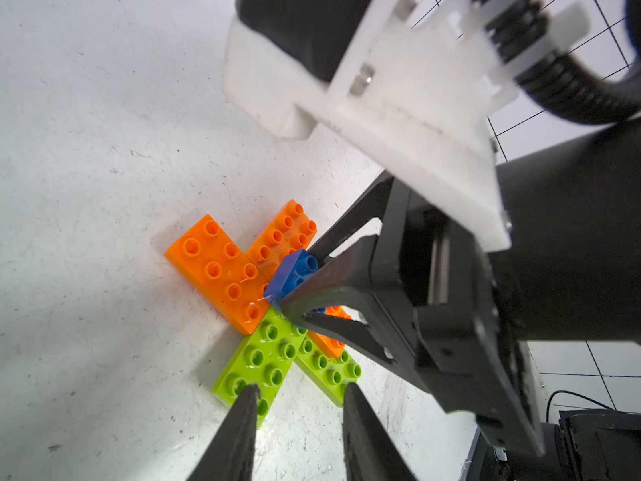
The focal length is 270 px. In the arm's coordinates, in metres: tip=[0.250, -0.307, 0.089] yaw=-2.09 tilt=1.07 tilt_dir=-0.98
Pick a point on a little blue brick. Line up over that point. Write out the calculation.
Little blue brick: pixel (293, 275)
Where the gripper would land: (209, 388)
Offset right in the picture ≈ 0.027 m
Offset up in the picture ≈ 0.053 m
Picture right, in the arm's axes = (cos(yaw), sin(yaw)) = (cos(-2.09), sin(-2.09)) = (-0.496, -0.868)
Picture up, in the arm's axes = (-sin(yaw), cos(yaw)) = (0.868, -0.496)
Move = offset right × picture right + offset up × picture up = 0.027 × (-0.496, -0.868) + 0.053 × (0.868, -0.496) = (0.033, -0.050) m
Goal = tip + move = (0.250, -0.307) + (0.033, -0.050) = (0.283, -0.357) m
Length of the move = √(0.033² + (-0.050)²) = 0.060 m
Lined up already (within 0.02 m)? 0.060 ≥ 0.02, so no
